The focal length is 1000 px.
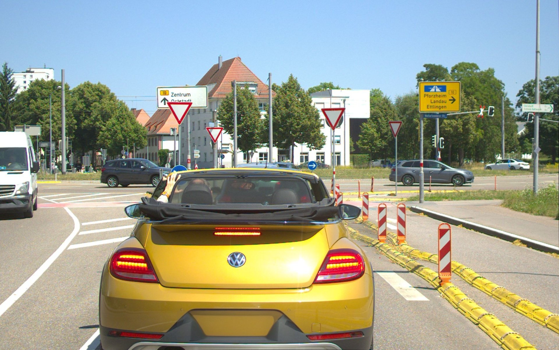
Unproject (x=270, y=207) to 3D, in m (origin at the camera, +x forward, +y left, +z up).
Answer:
(7.31, 0.05, -0.26)

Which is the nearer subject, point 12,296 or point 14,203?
point 12,296

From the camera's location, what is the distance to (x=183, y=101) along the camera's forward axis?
3595 cm

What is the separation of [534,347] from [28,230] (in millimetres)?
17118

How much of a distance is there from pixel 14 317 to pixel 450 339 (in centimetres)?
424

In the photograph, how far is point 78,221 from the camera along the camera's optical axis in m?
26.4

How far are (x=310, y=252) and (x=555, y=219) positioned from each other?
18.9 metres

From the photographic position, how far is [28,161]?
30.4 metres

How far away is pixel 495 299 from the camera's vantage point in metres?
11.1

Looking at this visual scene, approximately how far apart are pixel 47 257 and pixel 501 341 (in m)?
9.45

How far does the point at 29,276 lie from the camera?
13434mm

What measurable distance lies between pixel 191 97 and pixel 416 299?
25613 millimetres

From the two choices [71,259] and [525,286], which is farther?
[71,259]

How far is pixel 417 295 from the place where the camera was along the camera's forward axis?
1137cm

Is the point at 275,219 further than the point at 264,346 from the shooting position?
Yes

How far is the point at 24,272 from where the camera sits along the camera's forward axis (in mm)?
13865

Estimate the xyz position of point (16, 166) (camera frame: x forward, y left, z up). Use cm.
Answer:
(2921, 766, 15)

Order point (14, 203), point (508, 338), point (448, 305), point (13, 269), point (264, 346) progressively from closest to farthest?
1. point (264, 346)
2. point (508, 338)
3. point (448, 305)
4. point (13, 269)
5. point (14, 203)

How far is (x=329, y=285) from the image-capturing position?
5.99 meters

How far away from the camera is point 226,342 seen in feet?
19.2

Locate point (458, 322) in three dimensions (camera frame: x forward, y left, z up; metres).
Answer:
(9.51, -1.73, -1.43)

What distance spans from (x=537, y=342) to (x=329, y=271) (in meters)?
3.12

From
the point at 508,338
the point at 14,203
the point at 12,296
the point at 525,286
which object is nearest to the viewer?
the point at 508,338
